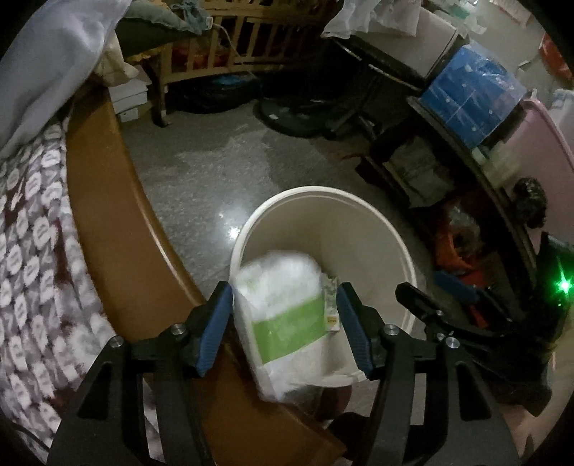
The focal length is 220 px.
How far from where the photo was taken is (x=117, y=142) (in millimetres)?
162

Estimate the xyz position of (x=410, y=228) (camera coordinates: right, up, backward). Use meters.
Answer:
(0.569, 0.025, -0.878)

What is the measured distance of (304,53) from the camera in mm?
834

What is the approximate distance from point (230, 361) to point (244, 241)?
0.479 feet

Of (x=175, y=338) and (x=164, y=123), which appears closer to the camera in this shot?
(x=175, y=338)

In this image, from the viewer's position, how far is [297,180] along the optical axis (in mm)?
811

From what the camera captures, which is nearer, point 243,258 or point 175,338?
point 175,338

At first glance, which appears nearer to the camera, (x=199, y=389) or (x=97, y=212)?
(x=199, y=389)

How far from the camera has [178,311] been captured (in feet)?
0.39

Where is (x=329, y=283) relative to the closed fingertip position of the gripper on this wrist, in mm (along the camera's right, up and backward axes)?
(92, -63, -302)

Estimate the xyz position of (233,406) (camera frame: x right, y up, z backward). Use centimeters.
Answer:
(-3.0, -10.3, -10.0)

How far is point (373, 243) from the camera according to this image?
0.34 meters

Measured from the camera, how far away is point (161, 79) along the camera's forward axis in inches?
23.07

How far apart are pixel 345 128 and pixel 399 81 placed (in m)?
0.45

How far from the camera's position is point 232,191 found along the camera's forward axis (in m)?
0.71

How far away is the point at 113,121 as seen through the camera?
0.17 m

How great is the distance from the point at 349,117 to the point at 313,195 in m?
0.92

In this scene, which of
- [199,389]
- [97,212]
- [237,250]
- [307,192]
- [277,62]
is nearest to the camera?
[199,389]

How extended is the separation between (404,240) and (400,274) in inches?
24.45

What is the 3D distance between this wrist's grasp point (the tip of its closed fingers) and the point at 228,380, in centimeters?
6.6

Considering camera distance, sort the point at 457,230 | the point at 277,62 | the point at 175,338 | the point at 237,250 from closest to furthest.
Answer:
the point at 175,338, the point at 237,250, the point at 457,230, the point at 277,62

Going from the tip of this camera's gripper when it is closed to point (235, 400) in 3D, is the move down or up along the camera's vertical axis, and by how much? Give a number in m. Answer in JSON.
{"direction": "down", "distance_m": 0.064}

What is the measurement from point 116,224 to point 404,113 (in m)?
0.93

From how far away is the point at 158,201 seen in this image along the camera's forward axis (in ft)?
2.02

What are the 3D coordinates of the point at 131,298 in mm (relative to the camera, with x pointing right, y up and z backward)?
(-96, -41, -112)

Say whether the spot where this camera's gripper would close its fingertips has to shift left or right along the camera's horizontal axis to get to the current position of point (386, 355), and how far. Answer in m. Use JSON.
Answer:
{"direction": "right", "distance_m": 0.038}

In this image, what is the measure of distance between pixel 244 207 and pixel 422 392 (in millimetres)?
946
